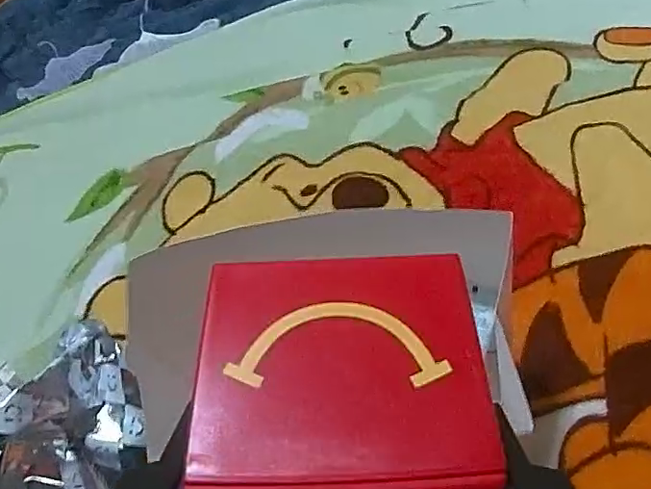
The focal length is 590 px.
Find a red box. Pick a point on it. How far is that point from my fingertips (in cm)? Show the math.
Where the fingertips would meet: at (347, 418), depth ≈ 12.9 cm
Red box: at (345, 453), depth ≈ 8.9 cm
Ahead = object depth − fingertip depth = 8.9 − 12.9 = -4.0 cm
Right of the fingertips ≈ -0.1 cm
Down from the fingertips ≈ -0.5 cm
Straight-line distance = √(ahead² + right² + down²) = √((-4.0)² + (-0.1)² + (-0.5)²) = 4.0 cm
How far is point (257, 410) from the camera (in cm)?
9.4
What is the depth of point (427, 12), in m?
0.729
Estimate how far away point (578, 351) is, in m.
0.390
